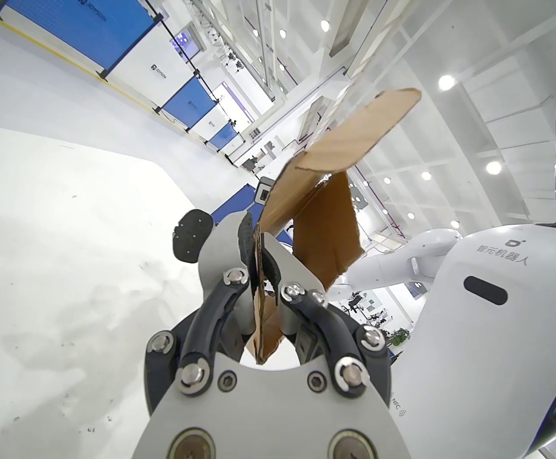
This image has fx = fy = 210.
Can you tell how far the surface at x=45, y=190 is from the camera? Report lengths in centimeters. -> 30.5
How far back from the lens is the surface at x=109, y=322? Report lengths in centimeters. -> 26.9
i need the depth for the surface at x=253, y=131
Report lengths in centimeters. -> 658.1
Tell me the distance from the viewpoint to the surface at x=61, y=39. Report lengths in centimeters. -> 201.6
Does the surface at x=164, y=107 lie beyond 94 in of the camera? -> Yep.
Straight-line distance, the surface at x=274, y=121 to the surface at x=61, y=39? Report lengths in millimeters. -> 4946
